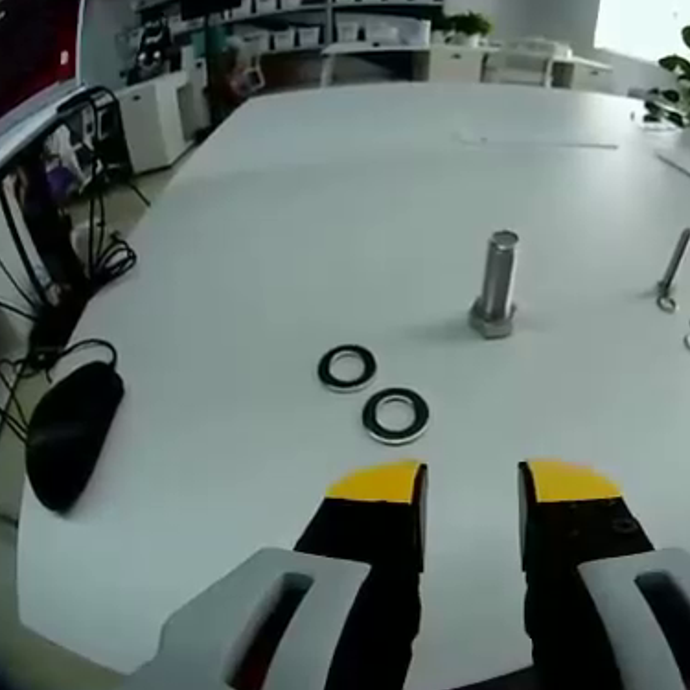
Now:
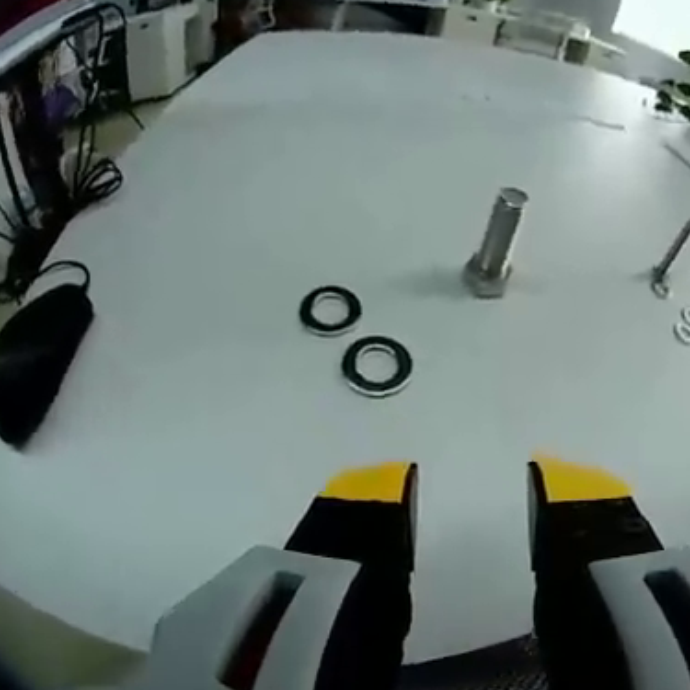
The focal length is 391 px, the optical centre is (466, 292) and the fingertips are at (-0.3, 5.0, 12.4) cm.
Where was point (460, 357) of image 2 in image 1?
[476, 399]
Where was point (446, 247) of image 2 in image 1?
[449, 293]
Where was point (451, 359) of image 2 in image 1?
[467, 402]
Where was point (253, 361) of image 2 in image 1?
[277, 422]
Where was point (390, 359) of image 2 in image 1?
[408, 408]
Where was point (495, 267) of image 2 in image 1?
[499, 308]
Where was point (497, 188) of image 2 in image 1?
[490, 233]
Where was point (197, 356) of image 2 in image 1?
[225, 421]
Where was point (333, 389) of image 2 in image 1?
[355, 441]
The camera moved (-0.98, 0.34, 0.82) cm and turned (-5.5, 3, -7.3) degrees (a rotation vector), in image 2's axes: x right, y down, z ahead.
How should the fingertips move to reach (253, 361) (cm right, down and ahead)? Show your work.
Same point in image 1: (277, 422)
Lens distortion: too large to triangulate
Depth by eye ≈ 17.9 cm
Right of the camera ≈ -11.1 cm
Down from the camera ≈ 3.6 cm
Offset = (right, down, depth) - fingertips = (-11.1, 3.6, 17.9) - (-0.3, 5.0, 12.4) = (-10.8, -1.4, 5.5) cm
Between the fingers? no
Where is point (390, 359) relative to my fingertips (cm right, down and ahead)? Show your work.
Same point in image 1: (408, 408)
Lens distortion: too large to triangulate
Depth by eye ≈ 20.1 cm
Right of the camera ≈ -4.0 cm
Down from the camera ≈ 3.6 cm
Offset = (right, down, depth) - fingertips = (-4.0, 3.6, 20.1) - (-0.3, 5.0, 12.4) = (-3.7, -1.4, 7.7) cm
Between the fingers? no
